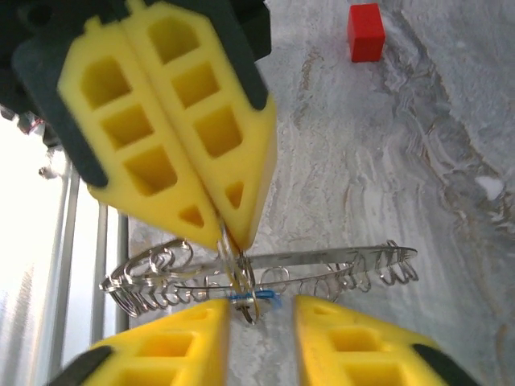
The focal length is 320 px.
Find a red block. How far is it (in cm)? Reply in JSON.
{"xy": [365, 30], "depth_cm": 31.5}
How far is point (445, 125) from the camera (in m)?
0.279
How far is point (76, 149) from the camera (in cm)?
7.4
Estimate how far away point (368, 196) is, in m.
0.252
